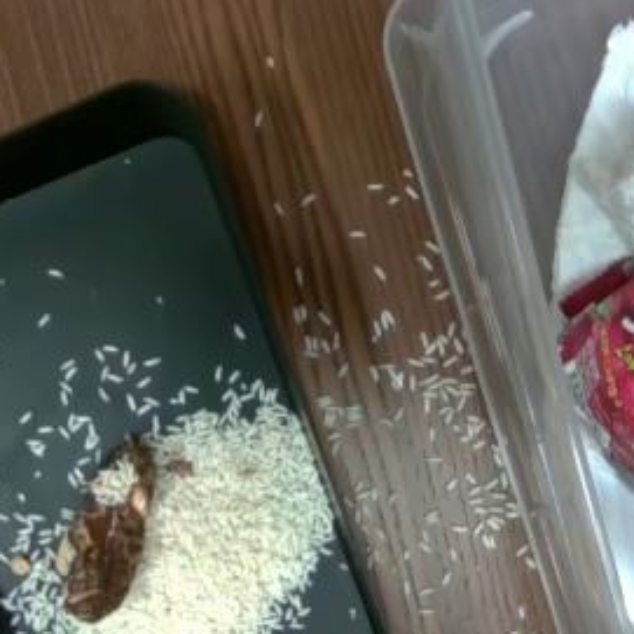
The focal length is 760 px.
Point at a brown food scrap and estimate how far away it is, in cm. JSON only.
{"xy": [106, 536], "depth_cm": 29.4}
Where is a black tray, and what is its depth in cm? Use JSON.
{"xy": [92, 197], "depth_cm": 29.6}
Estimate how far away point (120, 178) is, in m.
0.293
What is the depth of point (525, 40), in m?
0.270
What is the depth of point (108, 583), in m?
0.294
